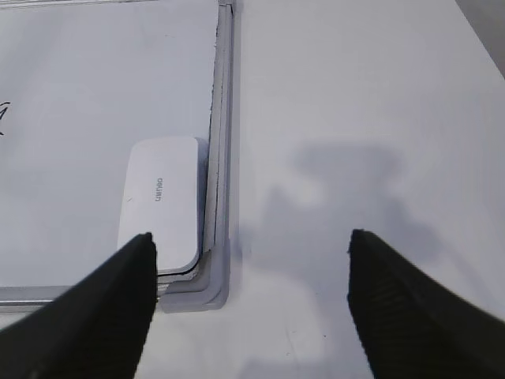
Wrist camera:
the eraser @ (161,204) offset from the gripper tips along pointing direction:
0.186 m
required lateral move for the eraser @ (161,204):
left
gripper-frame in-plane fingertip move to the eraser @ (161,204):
0.071 m to the left, then 0.082 m down
